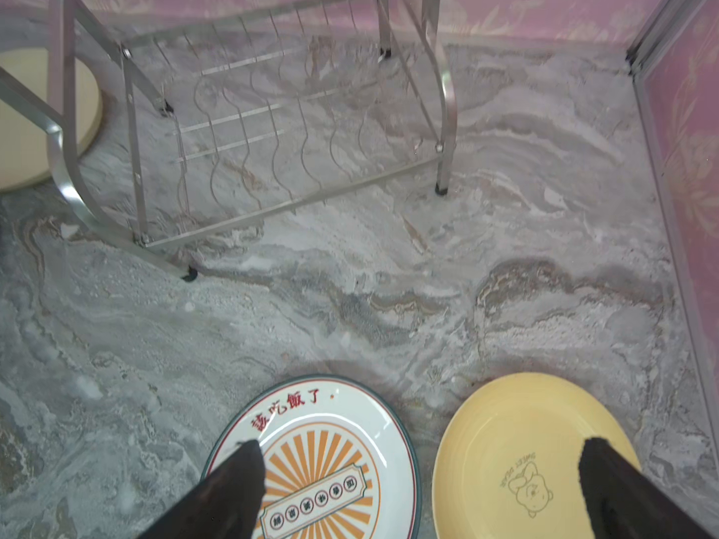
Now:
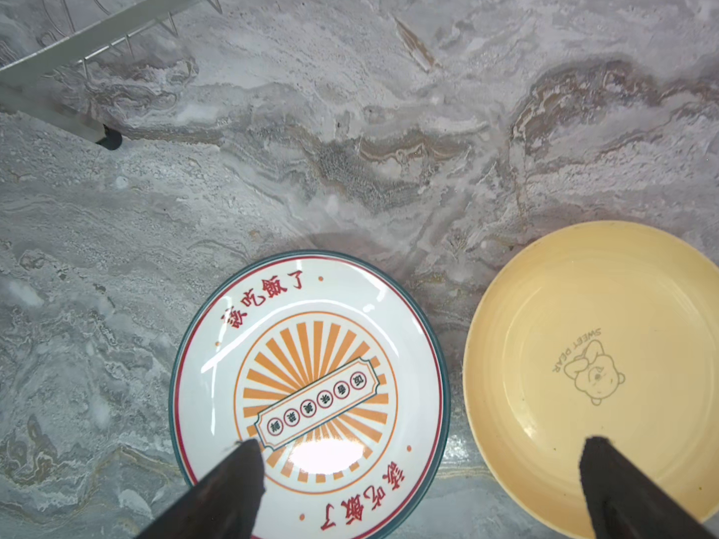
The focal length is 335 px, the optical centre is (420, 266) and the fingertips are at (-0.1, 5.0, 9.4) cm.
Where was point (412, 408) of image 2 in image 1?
[391, 511]
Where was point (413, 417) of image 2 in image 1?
[391, 518]
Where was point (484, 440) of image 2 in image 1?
out of view
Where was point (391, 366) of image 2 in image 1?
[377, 473]
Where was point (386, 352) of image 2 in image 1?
[374, 460]
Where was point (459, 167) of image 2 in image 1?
[439, 320]
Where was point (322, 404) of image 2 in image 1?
[318, 503]
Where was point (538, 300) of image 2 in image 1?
[490, 427]
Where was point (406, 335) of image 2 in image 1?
[391, 447]
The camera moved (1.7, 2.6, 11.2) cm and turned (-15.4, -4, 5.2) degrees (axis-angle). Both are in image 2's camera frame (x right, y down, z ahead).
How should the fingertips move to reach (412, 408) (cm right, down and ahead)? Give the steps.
Match in image 1: (391, 511)
Lens distortion: small, but non-square pixels can throw off triangulation
Depth ~ 24.4 cm
Right of the camera ~ -0.6 cm
Down from the camera ~ 9.7 cm
Offset = (right, down, depth) - fingertips = (-0.6, 9.7, 24.4) - (-0.1, 5.0, 9.4) = (-0.5, 4.7, 15.0) cm
Is that point where the fingertips would close? no
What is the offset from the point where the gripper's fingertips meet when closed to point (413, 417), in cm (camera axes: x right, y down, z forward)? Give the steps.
Match in image 1: (391, 518)
Lens distortion: small, but non-square pixels can throw off triangulation
Depth ~ 24.3 cm
Right of the camera ~ -0.5 cm
Down from the camera ~ 10.2 cm
Offset = (right, down, depth) - fingertips = (-0.5, 10.2, 24.3) - (-0.1, 5.0, 9.4) = (-0.4, 5.2, 14.9) cm
Is that point where the fingertips would close? no
